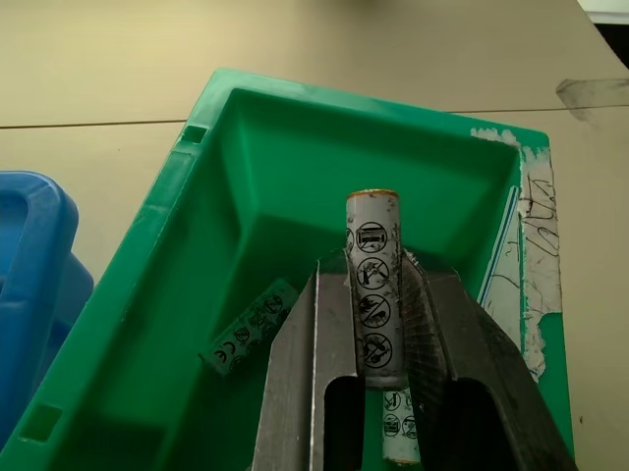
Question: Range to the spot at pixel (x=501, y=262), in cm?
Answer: Roughly 12.1 centimetres from the viewpoint.

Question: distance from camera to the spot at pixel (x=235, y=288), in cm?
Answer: Roughly 17.7 centimetres from the viewpoint.

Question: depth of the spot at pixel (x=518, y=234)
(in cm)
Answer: Its depth is about 12.0 centimetres.

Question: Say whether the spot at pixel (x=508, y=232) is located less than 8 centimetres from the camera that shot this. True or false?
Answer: False.

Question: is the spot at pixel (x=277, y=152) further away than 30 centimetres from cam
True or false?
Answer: False.

